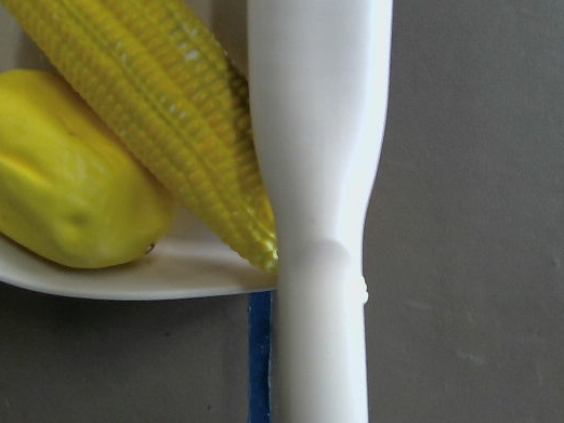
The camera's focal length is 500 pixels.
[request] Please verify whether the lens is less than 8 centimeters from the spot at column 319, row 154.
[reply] no
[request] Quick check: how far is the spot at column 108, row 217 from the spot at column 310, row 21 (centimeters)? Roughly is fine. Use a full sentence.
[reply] In the real scene, the spot at column 108, row 217 and the spot at column 310, row 21 are separated by 10 centimeters, point to point.
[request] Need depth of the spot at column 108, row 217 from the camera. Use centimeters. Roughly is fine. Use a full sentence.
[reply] The z-distance from the camera to the spot at column 108, row 217 is 17 centimeters.
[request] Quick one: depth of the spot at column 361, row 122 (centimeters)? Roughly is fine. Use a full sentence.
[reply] The spot at column 361, row 122 appears at a camera distance of 12 centimeters.
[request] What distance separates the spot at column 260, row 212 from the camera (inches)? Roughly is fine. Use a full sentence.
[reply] In this image, the depth of the spot at column 260, row 212 is roughly 6 inches.
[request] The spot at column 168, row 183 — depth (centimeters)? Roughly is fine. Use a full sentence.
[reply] The camera sees the spot at column 168, row 183 at a depth of 16 centimeters.
